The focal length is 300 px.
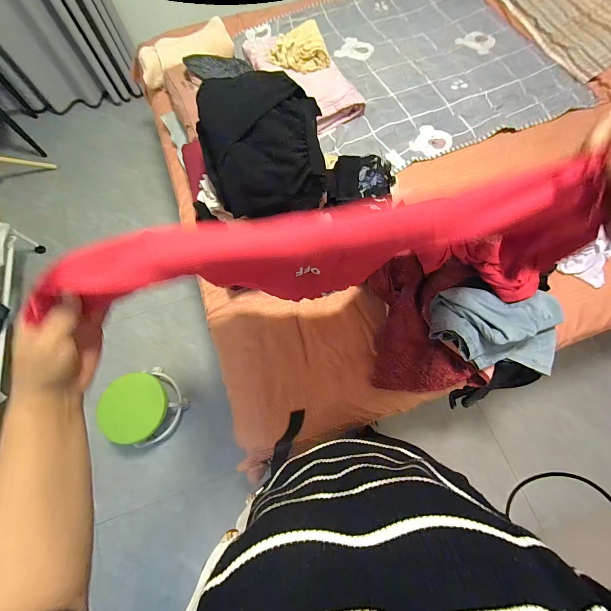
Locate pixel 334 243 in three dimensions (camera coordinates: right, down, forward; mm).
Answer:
(72, -155, 744)

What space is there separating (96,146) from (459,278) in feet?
7.079

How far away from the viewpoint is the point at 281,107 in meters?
0.640

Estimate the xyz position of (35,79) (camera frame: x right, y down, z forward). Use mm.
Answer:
(-1570, -1310, 1733)

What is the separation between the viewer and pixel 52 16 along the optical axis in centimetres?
153.4

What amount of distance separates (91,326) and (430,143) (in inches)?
48.92

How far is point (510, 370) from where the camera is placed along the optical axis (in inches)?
34.93

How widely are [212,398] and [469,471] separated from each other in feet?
3.741

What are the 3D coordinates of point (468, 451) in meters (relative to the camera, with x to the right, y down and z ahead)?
(0.698, 0.626, 1.278)

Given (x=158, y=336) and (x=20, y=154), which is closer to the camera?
(x=158, y=336)

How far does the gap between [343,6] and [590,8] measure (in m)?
1.111

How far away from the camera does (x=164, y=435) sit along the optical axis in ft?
4.174

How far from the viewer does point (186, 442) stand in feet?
4.221

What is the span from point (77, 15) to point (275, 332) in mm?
2027

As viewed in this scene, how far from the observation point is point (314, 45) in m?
1.109

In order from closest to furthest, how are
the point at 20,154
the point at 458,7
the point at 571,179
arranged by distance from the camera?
the point at 571,179, the point at 458,7, the point at 20,154

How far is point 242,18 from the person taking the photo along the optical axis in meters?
1.416

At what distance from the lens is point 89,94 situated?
1873 millimetres

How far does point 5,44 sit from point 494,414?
303.7 centimetres

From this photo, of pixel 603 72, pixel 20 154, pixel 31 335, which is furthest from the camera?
pixel 20 154

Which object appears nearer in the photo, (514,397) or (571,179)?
(571,179)

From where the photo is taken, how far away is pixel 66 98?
1858mm
